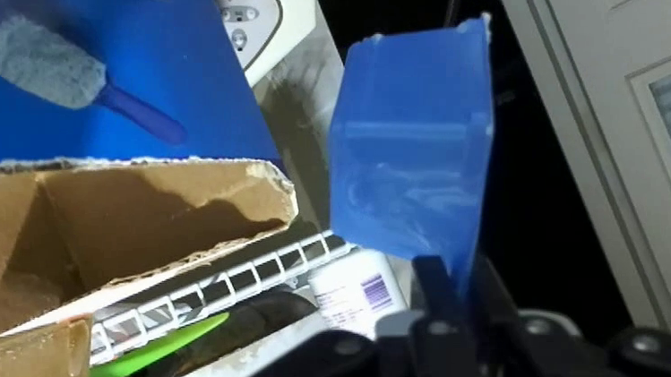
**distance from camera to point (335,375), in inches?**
4.3 inches from the camera.

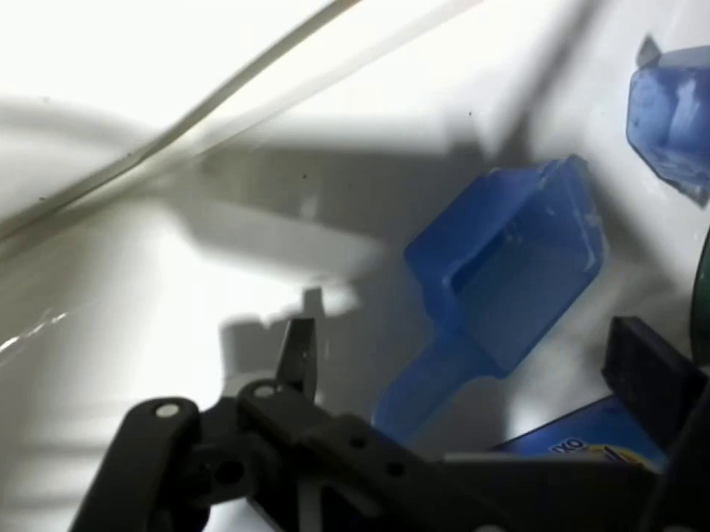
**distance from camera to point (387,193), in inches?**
8.7 inches from the camera.

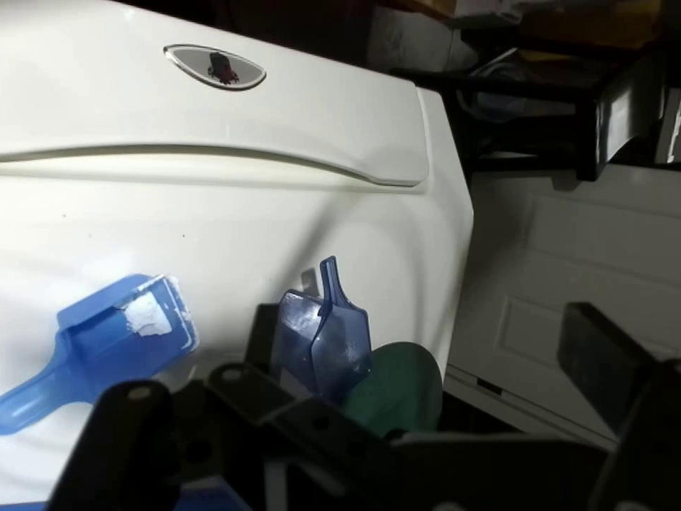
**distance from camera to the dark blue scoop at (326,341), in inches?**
16.5 inches from the camera.

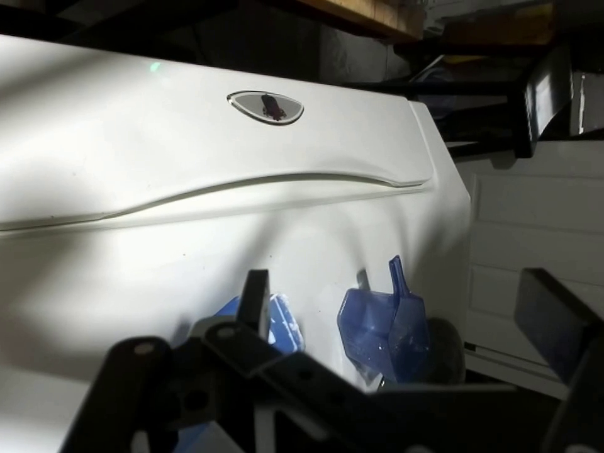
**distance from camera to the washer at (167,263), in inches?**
12.4 inches from the camera.

